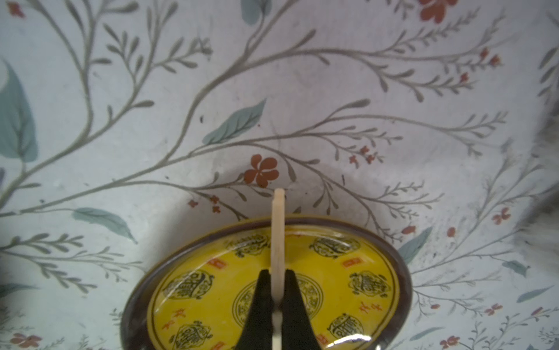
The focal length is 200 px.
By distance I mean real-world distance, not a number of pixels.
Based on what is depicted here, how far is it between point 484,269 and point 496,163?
3.37 inches

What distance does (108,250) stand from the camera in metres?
0.096

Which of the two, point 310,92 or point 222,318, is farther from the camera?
point 222,318

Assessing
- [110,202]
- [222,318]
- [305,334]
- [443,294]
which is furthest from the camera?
[443,294]

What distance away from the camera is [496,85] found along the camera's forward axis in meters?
0.089

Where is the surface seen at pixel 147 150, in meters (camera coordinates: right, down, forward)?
(-0.053, -0.008, 0.080)

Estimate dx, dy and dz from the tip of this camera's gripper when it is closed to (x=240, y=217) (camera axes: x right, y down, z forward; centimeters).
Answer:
(-1.9, -2.9, 0.3)

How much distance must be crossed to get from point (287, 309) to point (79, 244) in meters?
0.101

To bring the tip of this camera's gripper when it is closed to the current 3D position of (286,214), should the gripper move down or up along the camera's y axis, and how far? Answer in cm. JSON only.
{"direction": "up", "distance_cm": 3.1}

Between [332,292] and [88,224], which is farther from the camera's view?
[332,292]

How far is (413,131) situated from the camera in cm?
9.3

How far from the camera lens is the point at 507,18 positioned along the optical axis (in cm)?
7.9

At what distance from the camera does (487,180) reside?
110mm

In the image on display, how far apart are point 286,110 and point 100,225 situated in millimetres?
98

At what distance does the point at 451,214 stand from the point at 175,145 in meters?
0.155

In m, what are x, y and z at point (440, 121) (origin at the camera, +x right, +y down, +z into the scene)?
(0.077, -0.022, 0.092)

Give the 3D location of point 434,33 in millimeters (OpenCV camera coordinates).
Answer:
(63, -51, 78)

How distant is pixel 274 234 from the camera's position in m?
0.078

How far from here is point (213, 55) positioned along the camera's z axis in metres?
0.071

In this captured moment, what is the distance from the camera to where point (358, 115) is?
0.086m

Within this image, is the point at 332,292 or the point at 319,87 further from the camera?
the point at 332,292

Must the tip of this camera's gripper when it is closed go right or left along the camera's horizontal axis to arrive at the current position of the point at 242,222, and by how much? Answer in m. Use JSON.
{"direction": "left", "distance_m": 0.018}

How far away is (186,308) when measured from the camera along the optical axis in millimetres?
106

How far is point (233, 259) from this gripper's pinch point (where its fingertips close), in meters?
0.025

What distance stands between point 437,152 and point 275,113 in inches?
3.32

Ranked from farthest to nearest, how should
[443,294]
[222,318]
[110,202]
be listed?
[443,294] → [222,318] → [110,202]

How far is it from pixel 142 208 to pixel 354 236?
10.2 centimetres
